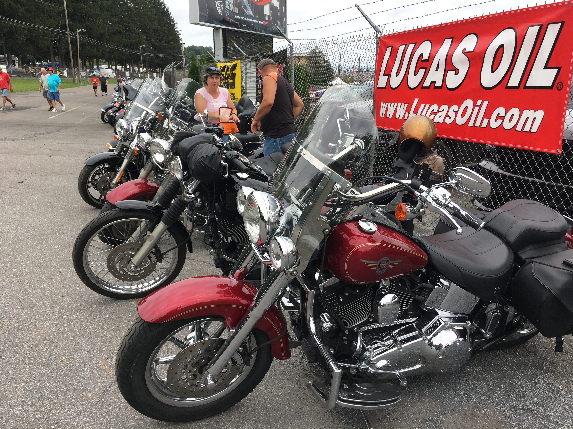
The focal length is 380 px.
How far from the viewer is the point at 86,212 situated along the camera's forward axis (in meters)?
4.77

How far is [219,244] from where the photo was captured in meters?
2.83

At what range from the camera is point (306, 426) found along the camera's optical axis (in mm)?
1957

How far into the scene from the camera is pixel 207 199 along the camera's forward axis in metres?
2.73

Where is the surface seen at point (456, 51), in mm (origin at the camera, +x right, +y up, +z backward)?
(1528, 1465, -3459)

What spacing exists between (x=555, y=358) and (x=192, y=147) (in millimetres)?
2784

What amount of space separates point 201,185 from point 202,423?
146 centimetres

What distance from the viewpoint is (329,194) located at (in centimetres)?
155

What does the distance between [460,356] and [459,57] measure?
2665mm

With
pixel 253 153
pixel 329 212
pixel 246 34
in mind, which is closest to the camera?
pixel 329 212

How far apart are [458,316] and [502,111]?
2.04m

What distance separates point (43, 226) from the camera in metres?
4.27

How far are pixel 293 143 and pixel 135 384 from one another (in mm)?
1322

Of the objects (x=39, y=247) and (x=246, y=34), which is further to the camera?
(x=246, y=34)

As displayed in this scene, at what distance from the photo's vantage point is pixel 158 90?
4.34 m

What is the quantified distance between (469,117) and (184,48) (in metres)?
14.6

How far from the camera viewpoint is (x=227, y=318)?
1791 millimetres

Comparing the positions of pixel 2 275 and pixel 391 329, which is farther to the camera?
pixel 2 275

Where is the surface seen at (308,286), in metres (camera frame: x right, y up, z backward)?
(0.10, -0.33, -1.75)

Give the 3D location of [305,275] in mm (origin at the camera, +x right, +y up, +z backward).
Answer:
(89, -283, -1783)

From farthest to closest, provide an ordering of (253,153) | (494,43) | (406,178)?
(253,153) > (494,43) > (406,178)

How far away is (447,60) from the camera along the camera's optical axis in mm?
3551
